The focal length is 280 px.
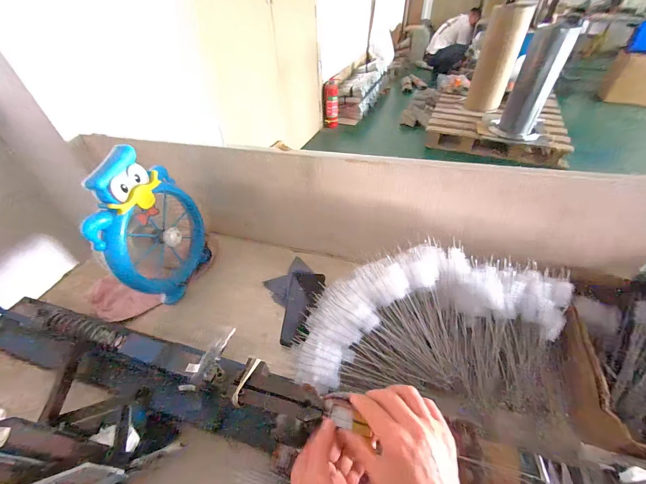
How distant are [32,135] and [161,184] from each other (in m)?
0.593

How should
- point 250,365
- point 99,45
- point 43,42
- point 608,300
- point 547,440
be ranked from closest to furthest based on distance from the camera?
point 250,365 < point 547,440 < point 608,300 < point 43,42 < point 99,45

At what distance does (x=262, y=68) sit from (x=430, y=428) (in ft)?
7.299

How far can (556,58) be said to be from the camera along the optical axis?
1.987 m

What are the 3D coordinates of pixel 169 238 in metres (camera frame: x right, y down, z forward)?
(-0.316, -0.007, 0.570)

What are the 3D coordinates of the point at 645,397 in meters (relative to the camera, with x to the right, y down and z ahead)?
(0.472, 0.227, 0.407)

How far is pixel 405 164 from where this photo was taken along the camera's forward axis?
0.504 metres

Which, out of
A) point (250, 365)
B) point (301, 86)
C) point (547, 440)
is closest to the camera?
point (250, 365)

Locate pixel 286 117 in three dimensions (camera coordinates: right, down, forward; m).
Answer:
(-0.293, -1.003, 2.244)

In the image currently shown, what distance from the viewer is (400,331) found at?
0.460 m

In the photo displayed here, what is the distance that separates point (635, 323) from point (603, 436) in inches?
7.88

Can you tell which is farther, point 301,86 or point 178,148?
point 301,86

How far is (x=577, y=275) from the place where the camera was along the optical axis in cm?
53.1

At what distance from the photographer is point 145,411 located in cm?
41.2

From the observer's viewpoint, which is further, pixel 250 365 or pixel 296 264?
pixel 296 264

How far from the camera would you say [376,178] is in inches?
21.45

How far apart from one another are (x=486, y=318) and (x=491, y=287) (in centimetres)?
5.2

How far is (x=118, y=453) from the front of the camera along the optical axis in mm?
357

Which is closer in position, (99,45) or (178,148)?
(178,148)

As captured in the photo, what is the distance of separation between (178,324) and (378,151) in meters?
2.539

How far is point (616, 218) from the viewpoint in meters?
0.456

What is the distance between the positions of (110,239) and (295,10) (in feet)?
7.410

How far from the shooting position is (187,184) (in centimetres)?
65.4
